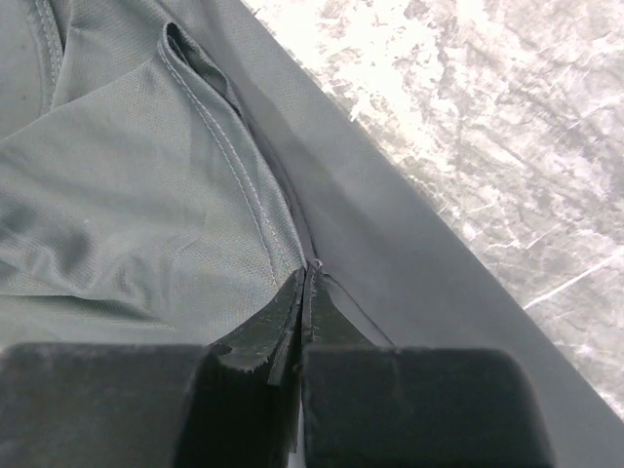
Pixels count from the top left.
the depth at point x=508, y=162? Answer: 19.9 centimetres.
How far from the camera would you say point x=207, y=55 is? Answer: 18.5 centimetres.
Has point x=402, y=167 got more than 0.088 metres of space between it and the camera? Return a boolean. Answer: True
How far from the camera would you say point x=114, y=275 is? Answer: 19.9 centimetres.
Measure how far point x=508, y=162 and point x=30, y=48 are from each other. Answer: 24.9 centimetres.
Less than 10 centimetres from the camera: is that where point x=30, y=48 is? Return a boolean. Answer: False
